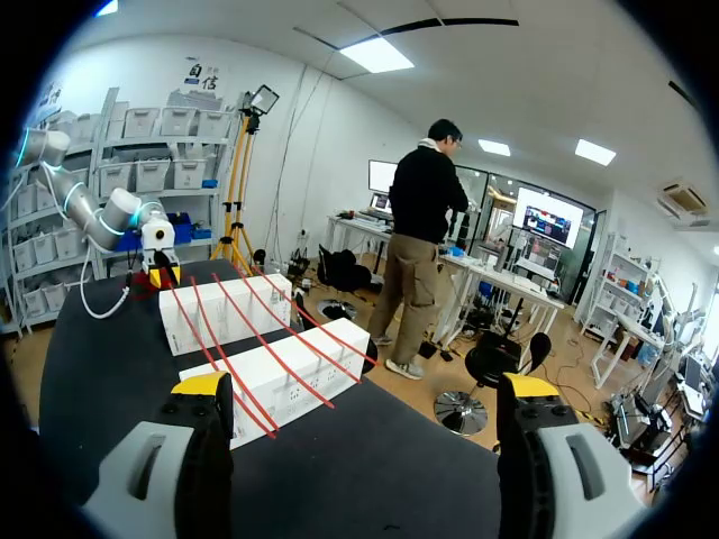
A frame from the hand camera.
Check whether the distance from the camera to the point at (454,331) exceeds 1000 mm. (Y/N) Y
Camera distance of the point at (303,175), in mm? 2719 mm or so.
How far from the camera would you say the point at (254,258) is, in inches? Roughly 81.9 in.
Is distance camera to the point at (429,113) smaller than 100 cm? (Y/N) N
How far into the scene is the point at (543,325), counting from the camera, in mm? 2586 mm, roughly.
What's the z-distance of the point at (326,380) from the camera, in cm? Depth: 31.6 cm.
